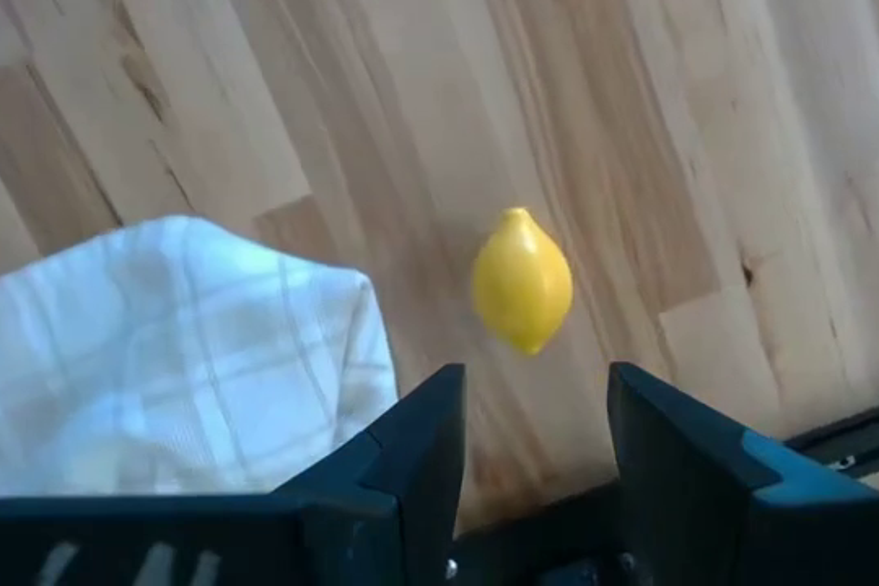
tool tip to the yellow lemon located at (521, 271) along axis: 11 cm
